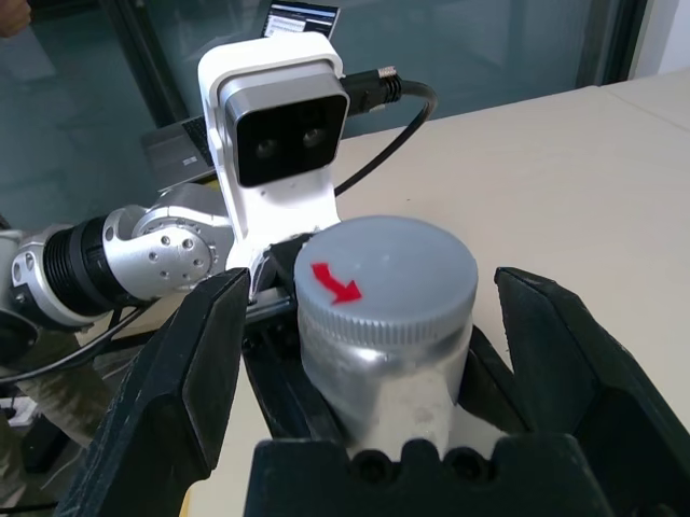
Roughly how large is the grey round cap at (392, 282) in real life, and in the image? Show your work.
True size ≈ 4.6 cm
Endpoints: (295, 282), (477, 282)
Size in the image = 477 − 295 = 182 px
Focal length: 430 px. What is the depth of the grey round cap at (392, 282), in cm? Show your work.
Distance from the camera = focal length × true size ÷ size in the image = 430 × 4.6 ÷ 182 = 10.9 cm
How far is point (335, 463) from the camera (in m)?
0.06
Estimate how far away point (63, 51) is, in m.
0.79
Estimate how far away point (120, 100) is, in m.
0.86
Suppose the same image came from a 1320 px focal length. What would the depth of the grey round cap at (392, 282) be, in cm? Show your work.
Distance from the camera = focal length × true size ÷ size in the image = 1320 × 4.6 ÷ 182 = 33.4 cm
